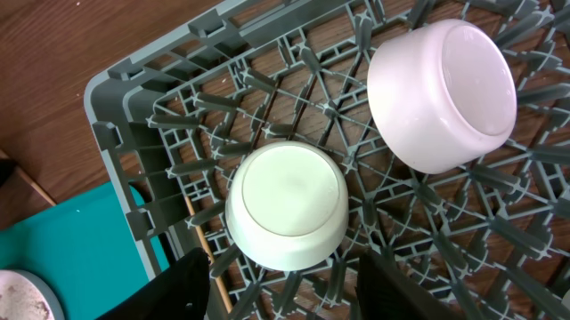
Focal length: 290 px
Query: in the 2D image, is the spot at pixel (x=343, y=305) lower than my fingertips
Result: Yes
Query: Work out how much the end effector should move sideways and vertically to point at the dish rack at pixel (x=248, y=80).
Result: 31 millimeters to the left; 29 millimeters up
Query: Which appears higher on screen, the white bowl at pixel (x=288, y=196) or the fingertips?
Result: The white bowl at pixel (x=288, y=196)
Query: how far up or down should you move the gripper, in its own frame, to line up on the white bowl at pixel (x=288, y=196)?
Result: 55 millimeters down
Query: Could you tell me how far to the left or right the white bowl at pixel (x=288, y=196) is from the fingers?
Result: 4 millimeters to the right
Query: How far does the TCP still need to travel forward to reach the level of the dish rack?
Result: Approximately 184 millimeters
